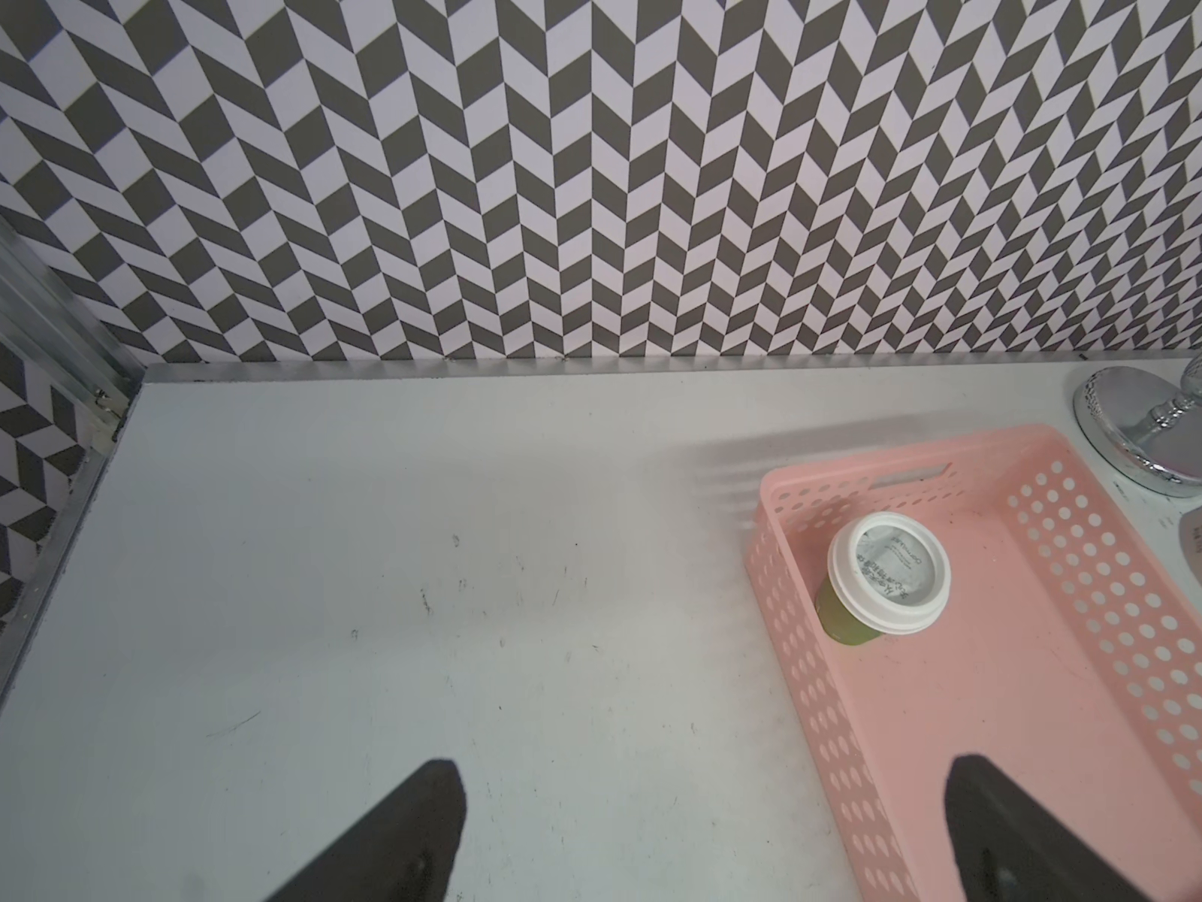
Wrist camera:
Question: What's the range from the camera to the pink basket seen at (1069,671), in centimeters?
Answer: Depth: 37.2 cm.

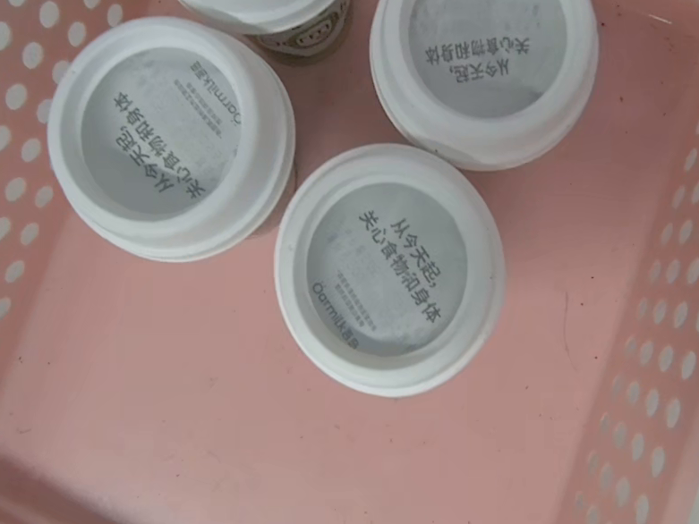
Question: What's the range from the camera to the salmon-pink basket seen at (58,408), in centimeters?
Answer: Depth: 25.2 cm.

